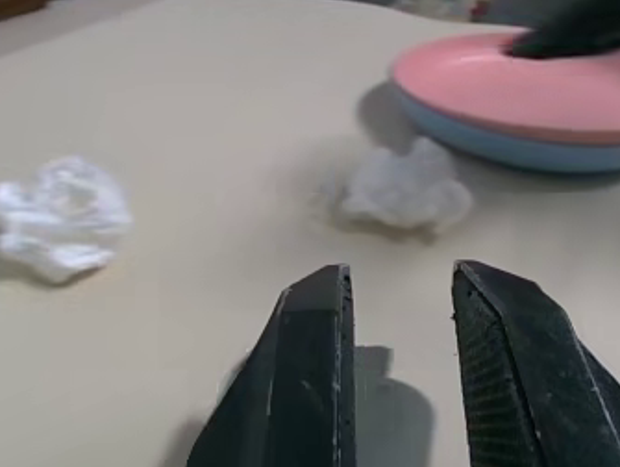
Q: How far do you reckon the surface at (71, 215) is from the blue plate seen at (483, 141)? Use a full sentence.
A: As the crow flies, the surface at (71, 215) to the blue plate seen at (483, 141) is 8.6 in.
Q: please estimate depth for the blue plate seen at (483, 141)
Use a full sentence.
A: The blue plate seen at (483, 141) is at a depth of 15.7 in.
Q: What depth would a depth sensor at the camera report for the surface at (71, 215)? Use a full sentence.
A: Measured from the camera, the surface at (71, 215) is 12.6 in away.
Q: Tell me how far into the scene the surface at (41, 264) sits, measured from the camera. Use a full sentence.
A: In this image, the depth of the surface at (41, 264) is roughly 12.1 in.
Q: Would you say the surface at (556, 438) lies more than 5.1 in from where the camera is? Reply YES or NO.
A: NO
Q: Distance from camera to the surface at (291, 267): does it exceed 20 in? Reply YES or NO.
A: NO
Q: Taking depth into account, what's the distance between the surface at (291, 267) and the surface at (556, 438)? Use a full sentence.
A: A straight line from the surface at (291, 267) to the surface at (556, 438) would be 10.2 in long.
